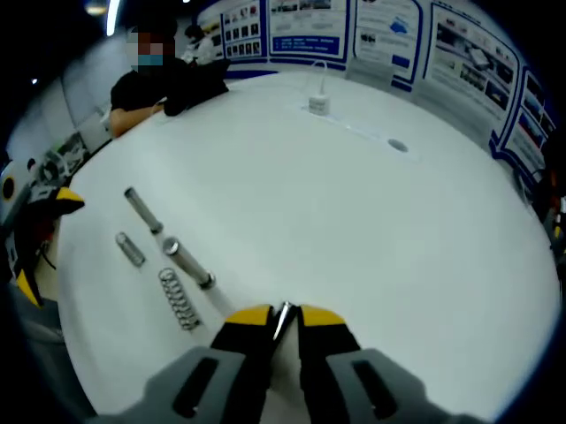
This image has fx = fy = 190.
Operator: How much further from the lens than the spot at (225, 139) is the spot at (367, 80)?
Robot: The gap is 951 millimeters.
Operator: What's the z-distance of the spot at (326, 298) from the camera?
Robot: Approximately 126 millimeters.
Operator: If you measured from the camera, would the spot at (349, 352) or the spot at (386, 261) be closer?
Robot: The spot at (349, 352), by the look of it.
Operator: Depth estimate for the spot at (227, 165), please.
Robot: Roughly 222 millimeters.
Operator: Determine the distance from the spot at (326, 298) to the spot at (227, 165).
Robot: My estimate is 190 millimeters.
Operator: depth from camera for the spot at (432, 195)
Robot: Approximately 194 millimeters.
